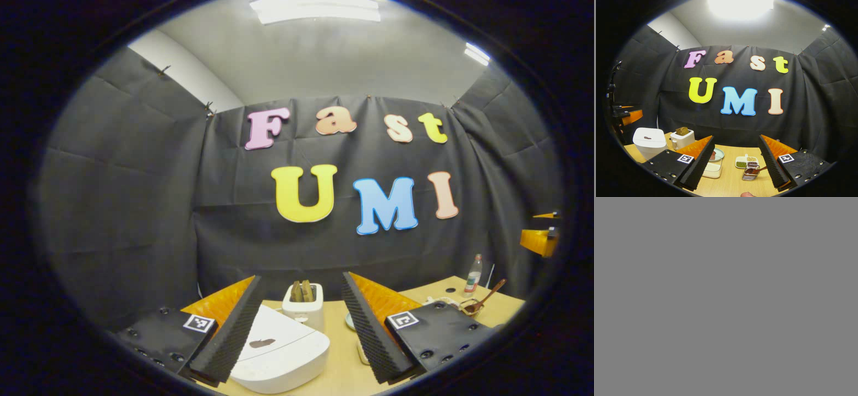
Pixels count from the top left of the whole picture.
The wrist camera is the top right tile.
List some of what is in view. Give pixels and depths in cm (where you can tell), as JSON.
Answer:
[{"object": "toaster", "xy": [682, 138], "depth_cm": 52.0}, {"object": "divided grain tray", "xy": [747, 162], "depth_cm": 45.3}, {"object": "plate", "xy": [718, 153], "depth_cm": 57.5}, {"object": "chopstick holder", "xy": [750, 176]}, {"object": "table", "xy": [730, 186]}]

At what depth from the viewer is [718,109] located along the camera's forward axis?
3.126 ft

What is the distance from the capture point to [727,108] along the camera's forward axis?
0.941m

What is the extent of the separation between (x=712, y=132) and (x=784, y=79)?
1108 millimetres

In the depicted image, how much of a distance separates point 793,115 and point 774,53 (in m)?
1.007

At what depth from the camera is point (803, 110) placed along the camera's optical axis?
0.649 metres

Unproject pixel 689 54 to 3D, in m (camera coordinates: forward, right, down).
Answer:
(1.155, -0.618, -0.801)

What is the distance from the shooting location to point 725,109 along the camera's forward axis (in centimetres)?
94.2

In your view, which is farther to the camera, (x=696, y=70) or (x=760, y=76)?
(x=696, y=70)

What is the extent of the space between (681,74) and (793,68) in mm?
1551

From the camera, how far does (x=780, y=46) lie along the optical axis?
77.65 inches

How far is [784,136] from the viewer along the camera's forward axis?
28.96 inches

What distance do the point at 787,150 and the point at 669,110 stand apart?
50.23 inches

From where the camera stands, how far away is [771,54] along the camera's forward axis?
3.242 ft

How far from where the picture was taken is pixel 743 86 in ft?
3.149

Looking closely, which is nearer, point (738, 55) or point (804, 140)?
point (804, 140)

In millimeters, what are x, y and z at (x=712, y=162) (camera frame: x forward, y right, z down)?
(451, -117, 498)

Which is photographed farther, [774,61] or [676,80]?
[676,80]
